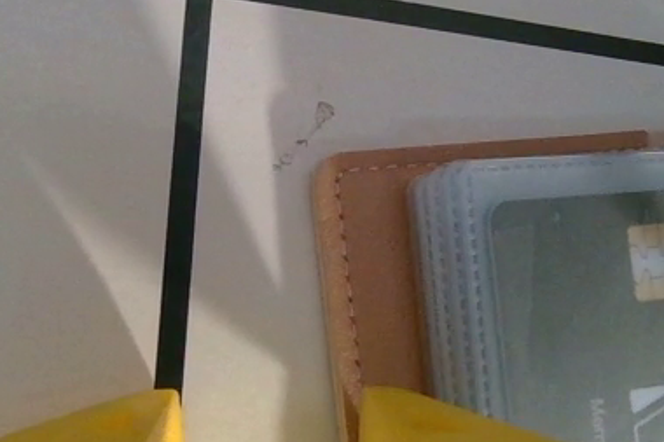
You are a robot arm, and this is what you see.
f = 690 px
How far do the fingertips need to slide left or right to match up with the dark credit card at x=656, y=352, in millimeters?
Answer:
58 mm right
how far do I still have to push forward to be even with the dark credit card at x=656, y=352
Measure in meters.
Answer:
0.010 m
